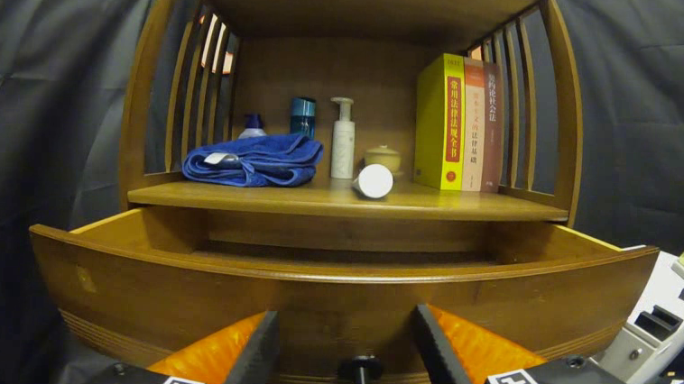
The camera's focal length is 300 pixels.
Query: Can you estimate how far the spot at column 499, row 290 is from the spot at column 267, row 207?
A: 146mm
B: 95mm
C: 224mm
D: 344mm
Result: C: 224mm
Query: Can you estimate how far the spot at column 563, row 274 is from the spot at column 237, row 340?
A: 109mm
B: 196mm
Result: B: 196mm
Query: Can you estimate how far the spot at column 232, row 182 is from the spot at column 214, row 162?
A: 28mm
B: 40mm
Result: B: 40mm
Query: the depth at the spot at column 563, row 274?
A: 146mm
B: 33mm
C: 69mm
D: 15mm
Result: A: 146mm
